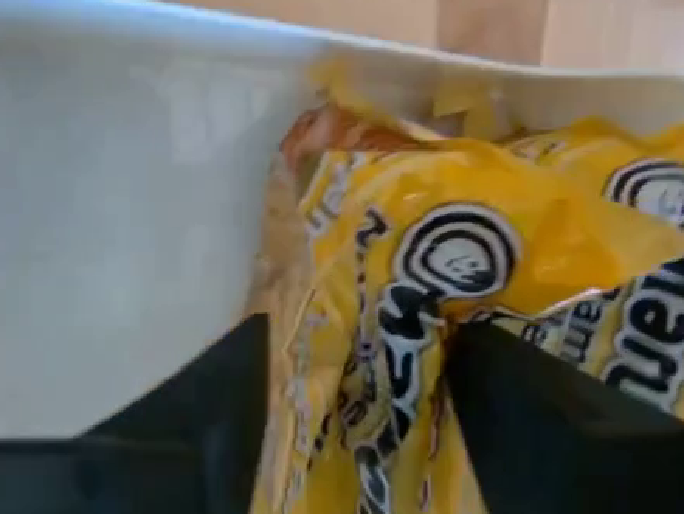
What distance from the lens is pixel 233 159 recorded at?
6.24 inches

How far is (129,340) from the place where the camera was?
6.27 inches

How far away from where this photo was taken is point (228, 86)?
0.500 ft

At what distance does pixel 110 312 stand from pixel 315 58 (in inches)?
4.08

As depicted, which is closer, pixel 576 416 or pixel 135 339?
pixel 576 416

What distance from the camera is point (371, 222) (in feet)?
0.31

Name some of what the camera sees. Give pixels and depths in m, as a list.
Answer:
- yellow noodle packet (489, 302): 0.089 m

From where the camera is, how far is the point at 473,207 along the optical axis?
0.292 ft

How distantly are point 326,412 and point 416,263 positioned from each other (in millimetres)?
32

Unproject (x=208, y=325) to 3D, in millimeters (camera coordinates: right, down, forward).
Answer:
(-45, 23, 169)

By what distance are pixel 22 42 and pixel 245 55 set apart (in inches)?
2.39

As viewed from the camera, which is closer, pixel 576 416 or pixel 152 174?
pixel 576 416

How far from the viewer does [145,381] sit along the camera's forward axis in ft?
0.54

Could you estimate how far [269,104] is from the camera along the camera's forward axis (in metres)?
0.16

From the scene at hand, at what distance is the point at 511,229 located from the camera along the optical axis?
8.8 cm

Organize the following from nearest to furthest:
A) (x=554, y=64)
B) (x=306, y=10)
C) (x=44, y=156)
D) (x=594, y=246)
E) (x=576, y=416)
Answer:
(x=576, y=416) < (x=594, y=246) < (x=44, y=156) < (x=306, y=10) < (x=554, y=64)

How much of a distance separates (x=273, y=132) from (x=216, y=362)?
3.98 inches

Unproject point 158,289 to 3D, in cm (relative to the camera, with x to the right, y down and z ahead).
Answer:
(-5.9, 1.0, 15.9)
